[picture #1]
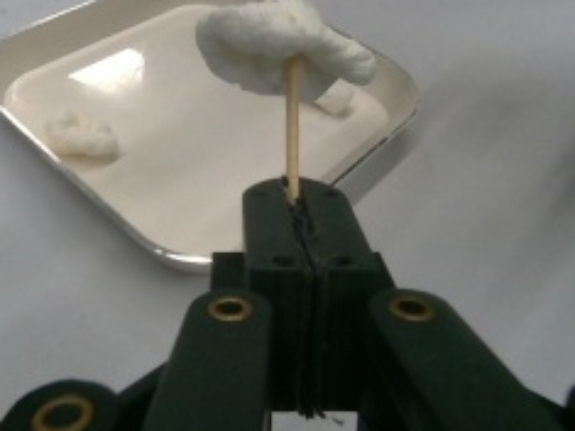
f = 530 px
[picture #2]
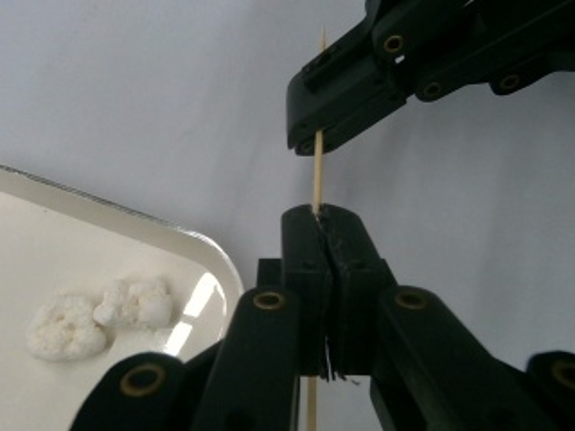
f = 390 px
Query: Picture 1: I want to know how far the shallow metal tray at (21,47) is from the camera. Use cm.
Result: 22.0
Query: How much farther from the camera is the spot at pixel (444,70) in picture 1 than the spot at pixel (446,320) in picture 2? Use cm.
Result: 22.3
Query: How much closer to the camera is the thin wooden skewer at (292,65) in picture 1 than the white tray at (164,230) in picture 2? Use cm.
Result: 2.6
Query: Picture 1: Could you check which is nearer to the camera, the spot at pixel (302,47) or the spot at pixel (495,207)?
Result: spot at pixel (302,47)
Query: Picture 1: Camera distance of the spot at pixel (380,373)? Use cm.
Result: 6.9
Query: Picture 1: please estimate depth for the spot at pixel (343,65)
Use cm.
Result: 12.7
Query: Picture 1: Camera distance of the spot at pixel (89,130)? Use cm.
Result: 19.7
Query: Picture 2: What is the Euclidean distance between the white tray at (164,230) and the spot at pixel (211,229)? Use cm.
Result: 2.2
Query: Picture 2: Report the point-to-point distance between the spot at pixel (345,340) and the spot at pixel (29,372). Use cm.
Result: 13.4
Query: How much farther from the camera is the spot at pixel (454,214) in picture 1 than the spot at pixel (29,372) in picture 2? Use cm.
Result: 7.7
